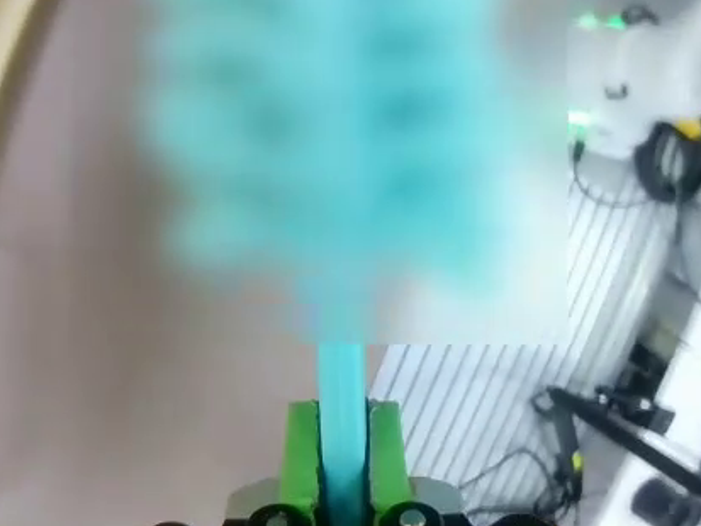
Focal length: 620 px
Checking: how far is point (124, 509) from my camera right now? Depth: 58.0 cm.
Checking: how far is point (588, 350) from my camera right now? Depth: 91.4 cm.
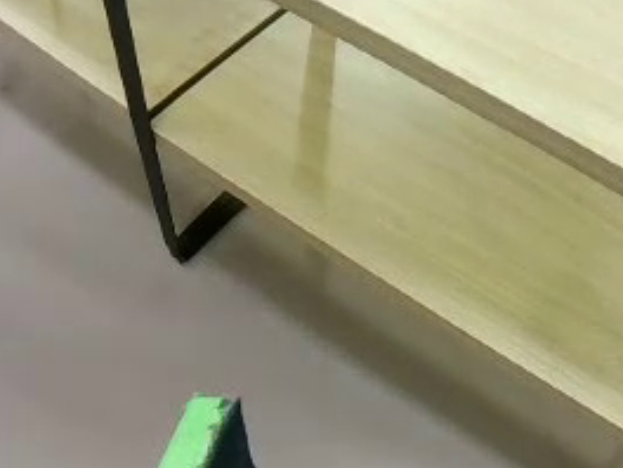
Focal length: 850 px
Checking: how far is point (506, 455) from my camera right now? Depth: 58.8 cm.
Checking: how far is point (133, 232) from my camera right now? Depth: 70.8 cm.
